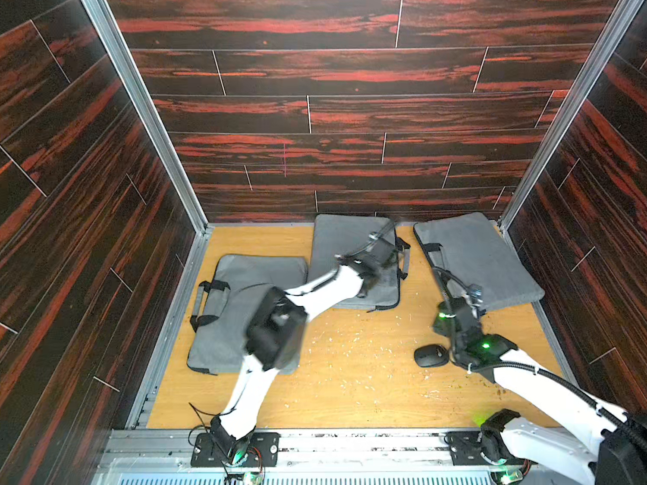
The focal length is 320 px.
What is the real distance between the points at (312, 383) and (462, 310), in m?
0.451
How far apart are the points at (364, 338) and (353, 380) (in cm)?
12.4
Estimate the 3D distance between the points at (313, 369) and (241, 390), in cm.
29.8
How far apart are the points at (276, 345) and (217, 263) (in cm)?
61.3
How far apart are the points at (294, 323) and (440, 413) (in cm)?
51.3
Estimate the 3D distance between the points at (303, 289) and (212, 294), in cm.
51.3
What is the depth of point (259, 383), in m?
0.584
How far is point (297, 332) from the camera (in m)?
0.535
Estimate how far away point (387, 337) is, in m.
0.926
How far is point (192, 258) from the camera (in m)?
1.176
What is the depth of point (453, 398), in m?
0.826
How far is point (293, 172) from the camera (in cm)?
105.0
